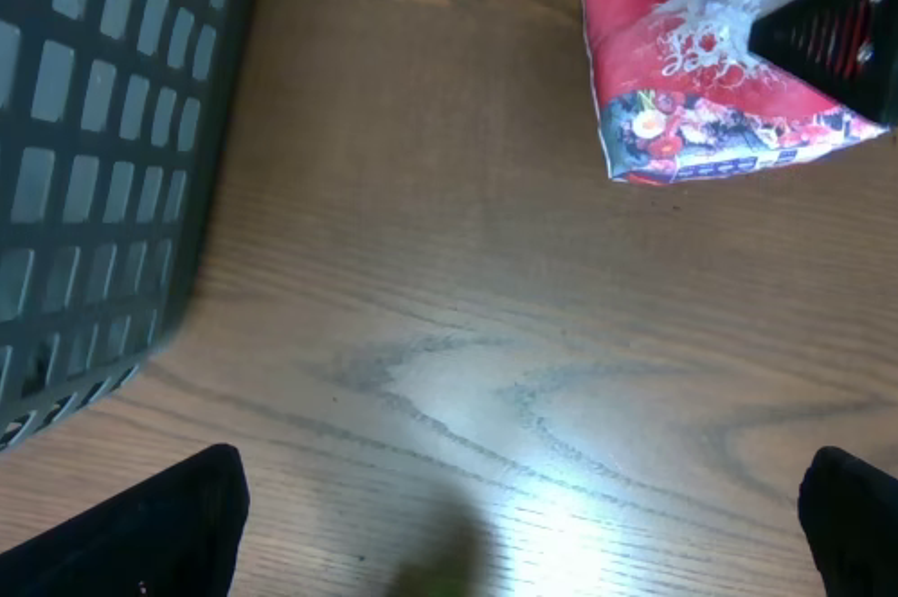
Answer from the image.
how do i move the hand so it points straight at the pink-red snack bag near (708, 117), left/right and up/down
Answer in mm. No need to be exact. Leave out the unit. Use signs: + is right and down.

[+88, -18]

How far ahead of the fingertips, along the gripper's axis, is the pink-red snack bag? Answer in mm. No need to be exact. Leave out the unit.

205

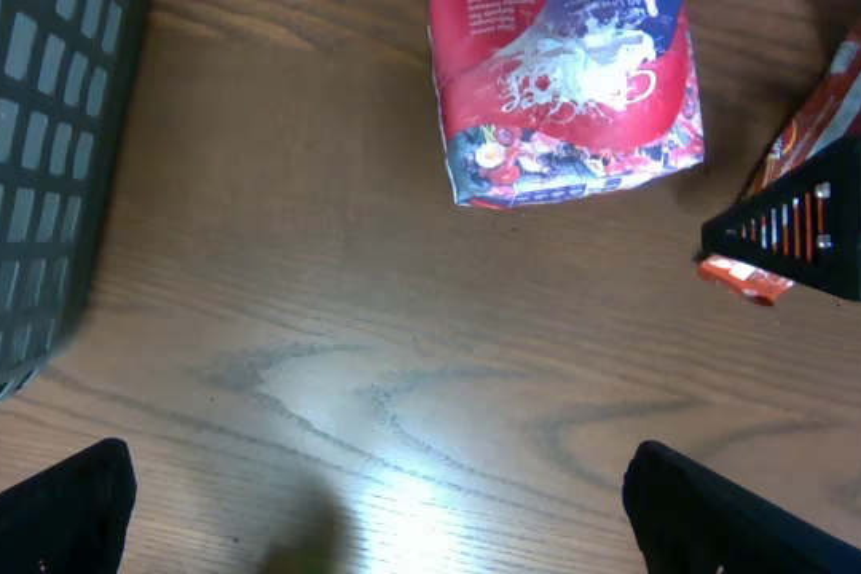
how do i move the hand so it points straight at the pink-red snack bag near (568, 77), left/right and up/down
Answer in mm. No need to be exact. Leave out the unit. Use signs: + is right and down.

[+99, -53]

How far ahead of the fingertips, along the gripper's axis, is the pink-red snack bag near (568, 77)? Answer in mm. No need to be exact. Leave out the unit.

212

